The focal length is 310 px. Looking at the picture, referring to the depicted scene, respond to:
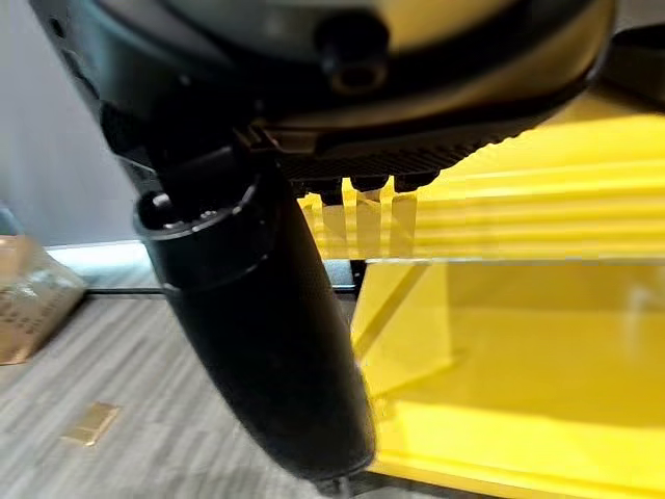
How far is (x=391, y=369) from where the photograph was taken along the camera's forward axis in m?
0.581

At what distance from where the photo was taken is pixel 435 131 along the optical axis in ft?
0.201

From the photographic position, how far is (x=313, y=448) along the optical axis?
0.291ft

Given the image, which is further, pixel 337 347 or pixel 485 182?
pixel 485 182

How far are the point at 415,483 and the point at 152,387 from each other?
788 millimetres

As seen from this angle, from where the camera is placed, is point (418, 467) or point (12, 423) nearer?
point (418, 467)

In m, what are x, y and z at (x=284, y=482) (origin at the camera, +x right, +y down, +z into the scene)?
(-0.102, 0.485, 0.674)

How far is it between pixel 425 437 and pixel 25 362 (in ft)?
4.744

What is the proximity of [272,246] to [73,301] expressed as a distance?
167.5cm

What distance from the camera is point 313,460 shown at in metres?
0.091

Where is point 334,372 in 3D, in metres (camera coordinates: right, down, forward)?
(0.001, 0.030, 0.082)

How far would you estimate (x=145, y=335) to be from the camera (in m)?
1.144

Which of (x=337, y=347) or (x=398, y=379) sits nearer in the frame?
(x=337, y=347)

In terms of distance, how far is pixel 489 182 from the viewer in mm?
197

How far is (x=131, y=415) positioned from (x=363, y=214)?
39.45 inches

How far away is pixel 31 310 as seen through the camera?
1169 mm

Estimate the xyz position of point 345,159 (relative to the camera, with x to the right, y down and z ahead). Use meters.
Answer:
(0.003, -0.022, 0.070)

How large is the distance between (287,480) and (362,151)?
79.7 centimetres

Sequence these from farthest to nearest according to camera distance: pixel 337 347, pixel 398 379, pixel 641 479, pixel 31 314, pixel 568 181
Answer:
1. pixel 31 314
2. pixel 398 379
3. pixel 641 479
4. pixel 568 181
5. pixel 337 347

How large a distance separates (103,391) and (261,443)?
1174 mm

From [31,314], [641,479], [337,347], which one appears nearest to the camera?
[337,347]

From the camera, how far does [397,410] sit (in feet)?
1.698

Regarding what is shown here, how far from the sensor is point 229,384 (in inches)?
2.95
